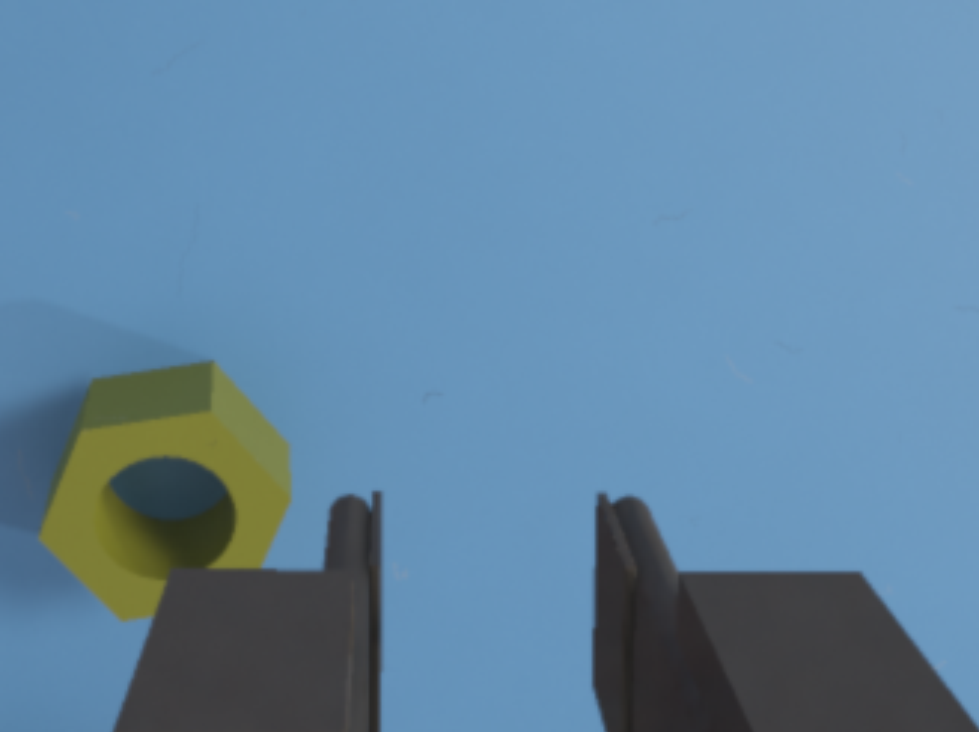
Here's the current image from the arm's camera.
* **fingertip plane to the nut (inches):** 4
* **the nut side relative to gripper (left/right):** left
